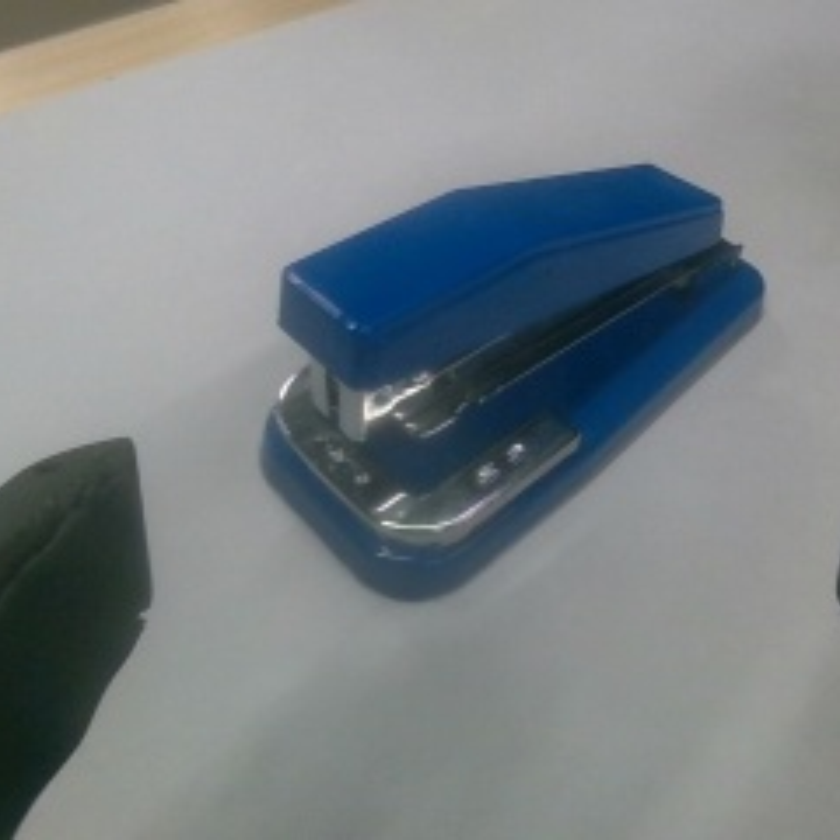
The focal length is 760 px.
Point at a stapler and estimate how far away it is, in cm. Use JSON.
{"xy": [505, 323], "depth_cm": 14.0}
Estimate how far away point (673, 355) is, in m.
0.181
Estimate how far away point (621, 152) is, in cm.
25.9
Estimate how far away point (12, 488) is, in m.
0.077
